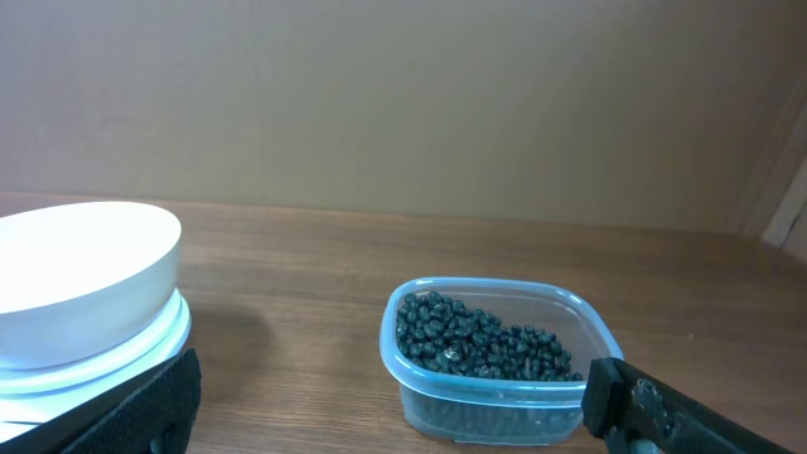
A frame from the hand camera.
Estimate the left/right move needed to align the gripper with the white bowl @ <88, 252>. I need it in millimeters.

284 to the left

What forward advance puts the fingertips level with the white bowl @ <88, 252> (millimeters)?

251

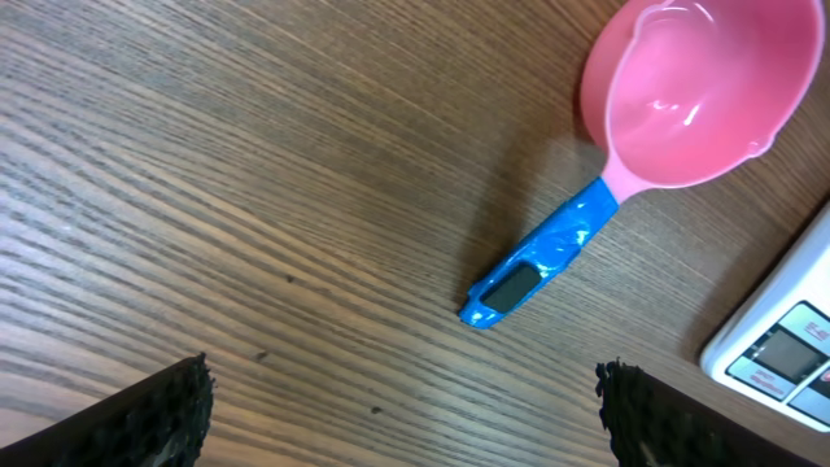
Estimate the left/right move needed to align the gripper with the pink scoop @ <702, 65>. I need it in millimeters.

114 to the right

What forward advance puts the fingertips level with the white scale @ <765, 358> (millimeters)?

109

